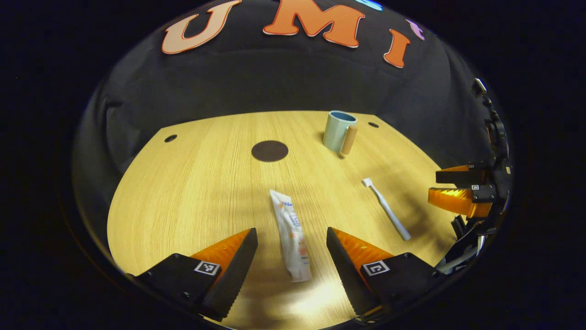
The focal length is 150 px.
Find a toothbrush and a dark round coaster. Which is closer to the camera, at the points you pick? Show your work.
Toothbrush: at (367, 181), depth ≈ 27.7 cm
Dark round coaster: at (269, 150), depth ≈ 35.2 cm
Comparison: 27.7 < 35.2
Answer: toothbrush
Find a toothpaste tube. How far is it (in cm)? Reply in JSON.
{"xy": [295, 257], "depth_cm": 15.6}
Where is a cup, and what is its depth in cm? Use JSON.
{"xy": [340, 124], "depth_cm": 31.2}
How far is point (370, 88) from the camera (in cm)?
49.3
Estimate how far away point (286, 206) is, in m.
0.22
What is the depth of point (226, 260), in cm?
8.0
